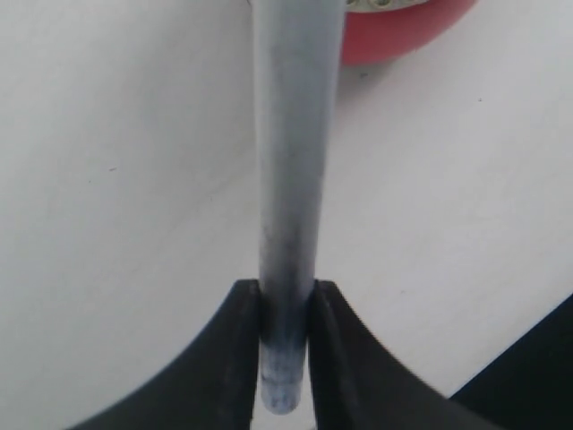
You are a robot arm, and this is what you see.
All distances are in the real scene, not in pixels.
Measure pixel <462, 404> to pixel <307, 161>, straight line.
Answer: 26.4 centimetres.
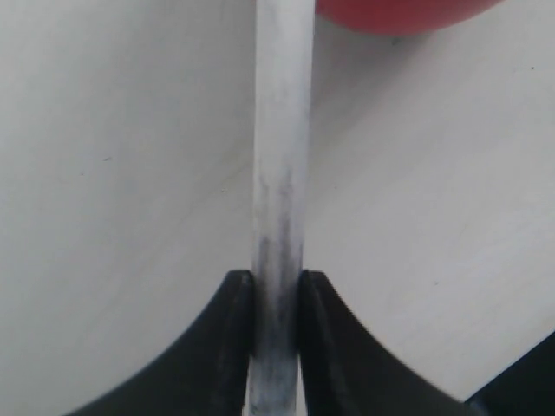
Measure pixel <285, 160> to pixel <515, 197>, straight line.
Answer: 17.7 centimetres.
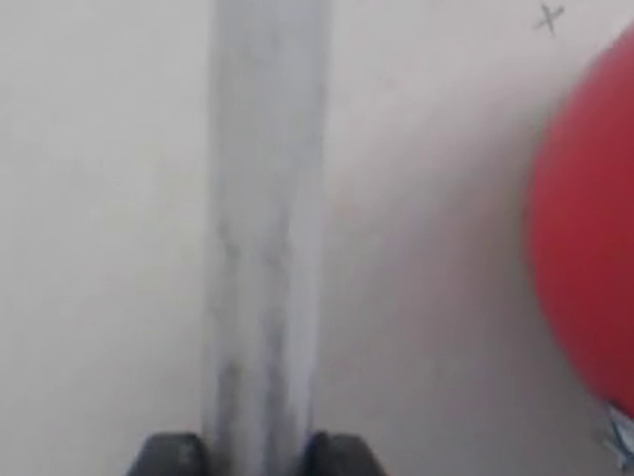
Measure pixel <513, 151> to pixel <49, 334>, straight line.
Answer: 14.6 centimetres.
